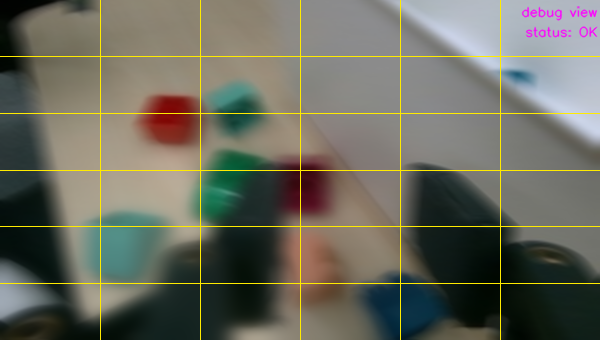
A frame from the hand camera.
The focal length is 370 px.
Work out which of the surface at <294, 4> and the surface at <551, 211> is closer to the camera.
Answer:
I'd say the surface at <551, 211>.
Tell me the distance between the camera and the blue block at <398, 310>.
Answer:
Roughly 17.4 centimetres.
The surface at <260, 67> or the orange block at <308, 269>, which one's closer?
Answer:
That would be the orange block at <308, 269>.
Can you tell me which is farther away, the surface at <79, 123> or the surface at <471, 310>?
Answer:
The surface at <79, 123> is deeper.
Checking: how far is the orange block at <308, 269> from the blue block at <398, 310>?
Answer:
It's about 4.8 centimetres.
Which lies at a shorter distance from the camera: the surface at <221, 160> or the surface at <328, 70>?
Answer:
It's the surface at <328, 70>.
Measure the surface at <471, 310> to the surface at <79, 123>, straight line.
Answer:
Estimated: 32.4 centimetres.
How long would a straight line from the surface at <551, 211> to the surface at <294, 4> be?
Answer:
It's about 15.1 centimetres.
